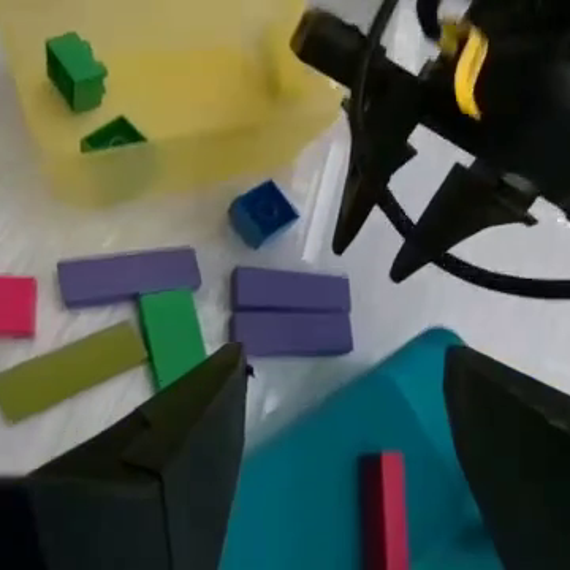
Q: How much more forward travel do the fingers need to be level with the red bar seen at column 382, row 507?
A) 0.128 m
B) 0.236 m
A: A) 0.128 m
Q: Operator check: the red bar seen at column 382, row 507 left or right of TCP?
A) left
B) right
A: B) right
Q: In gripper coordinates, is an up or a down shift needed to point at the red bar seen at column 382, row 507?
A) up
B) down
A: B) down
